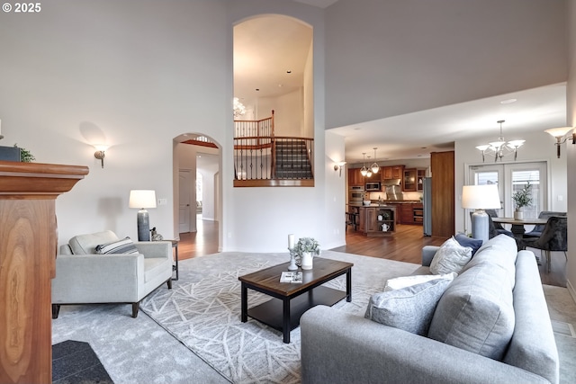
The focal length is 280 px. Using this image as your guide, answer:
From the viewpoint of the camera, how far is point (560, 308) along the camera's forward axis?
118 inches

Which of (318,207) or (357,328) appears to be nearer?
(357,328)

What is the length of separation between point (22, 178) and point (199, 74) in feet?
19.0

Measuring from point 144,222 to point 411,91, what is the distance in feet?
15.8

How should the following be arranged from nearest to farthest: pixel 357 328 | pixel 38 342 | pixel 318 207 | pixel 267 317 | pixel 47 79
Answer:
pixel 38 342 → pixel 357 328 → pixel 267 317 → pixel 47 79 → pixel 318 207

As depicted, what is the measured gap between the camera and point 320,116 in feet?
20.1

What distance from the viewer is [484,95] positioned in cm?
413

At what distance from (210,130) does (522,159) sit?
6.83 metres

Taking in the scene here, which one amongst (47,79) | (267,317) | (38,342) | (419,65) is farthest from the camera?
(419,65)

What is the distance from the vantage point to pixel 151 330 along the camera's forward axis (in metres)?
2.54

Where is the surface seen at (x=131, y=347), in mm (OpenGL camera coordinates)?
(-1263, -1259, -2258)

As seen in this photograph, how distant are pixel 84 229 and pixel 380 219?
6.89 meters

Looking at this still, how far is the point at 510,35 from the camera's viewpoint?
155 inches

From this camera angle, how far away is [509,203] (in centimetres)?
652

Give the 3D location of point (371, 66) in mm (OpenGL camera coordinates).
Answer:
(1604, 2410, -5379)

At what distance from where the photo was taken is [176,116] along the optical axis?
521 cm

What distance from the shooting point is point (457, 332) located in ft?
3.93

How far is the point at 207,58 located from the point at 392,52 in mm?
3603

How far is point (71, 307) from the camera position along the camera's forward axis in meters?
3.05

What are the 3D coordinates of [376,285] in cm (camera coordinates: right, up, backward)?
(118, -125, -371)

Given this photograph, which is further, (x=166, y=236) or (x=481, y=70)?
(x=166, y=236)

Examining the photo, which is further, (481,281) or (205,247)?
(205,247)

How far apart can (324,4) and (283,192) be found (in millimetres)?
4235
